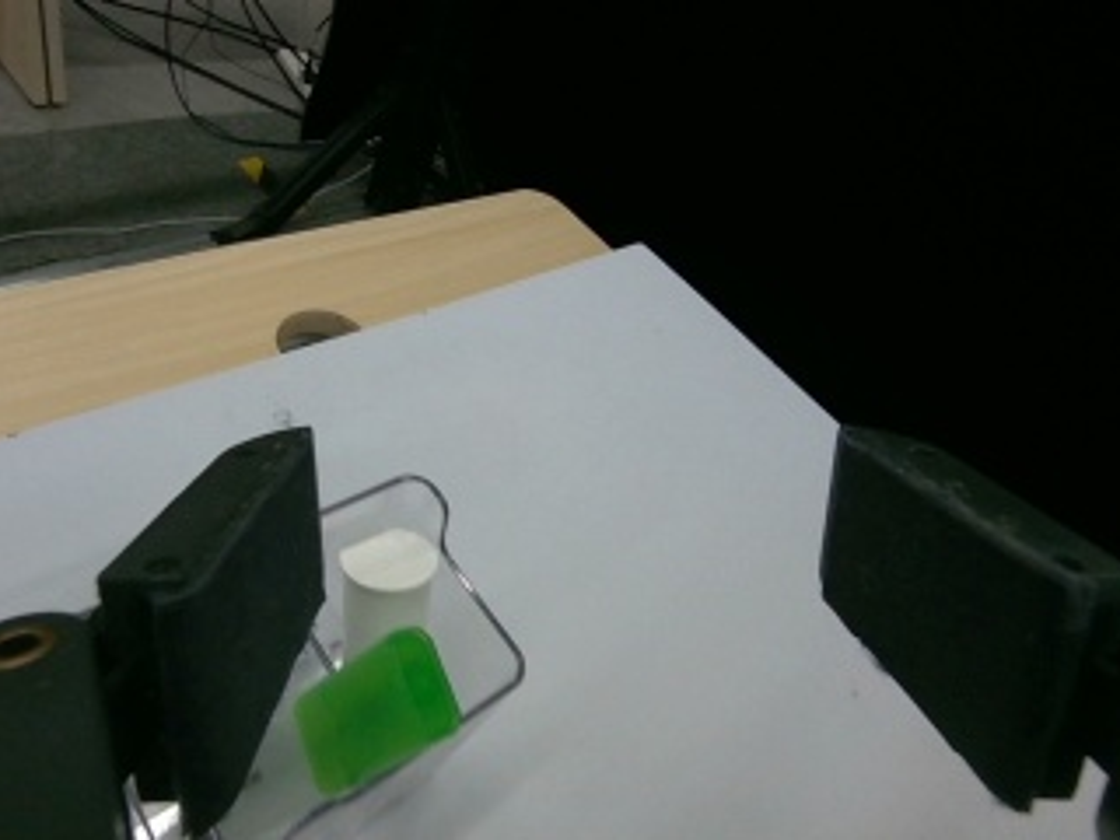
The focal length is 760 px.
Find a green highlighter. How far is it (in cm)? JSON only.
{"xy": [376, 712], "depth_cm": 15.6}
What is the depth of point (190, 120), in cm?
160.7
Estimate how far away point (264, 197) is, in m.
1.525
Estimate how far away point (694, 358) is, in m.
0.466
